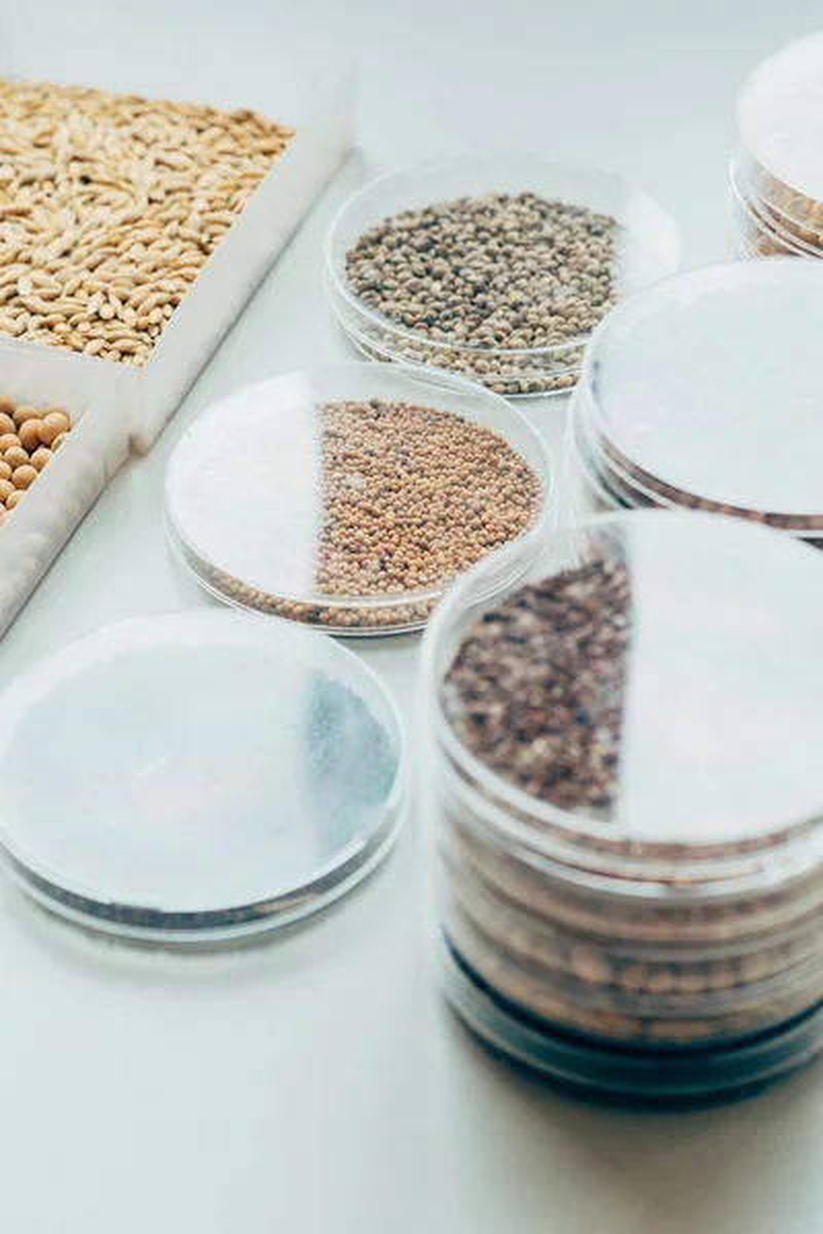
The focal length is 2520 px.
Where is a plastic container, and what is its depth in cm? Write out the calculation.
Location: (324, 486)
Endpoints: (167, 515), (550, 474)
Span in the image = √((550 - 167)² + (515 - 474)²) = 385 px
True span ≈ 9.1 cm
Distance = focal length · true span / span in the image = 2520 · 9.1 / 385 = 59.6 cm
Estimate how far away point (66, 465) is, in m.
0.59
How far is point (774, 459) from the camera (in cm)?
51.5
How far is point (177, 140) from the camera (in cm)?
72.0
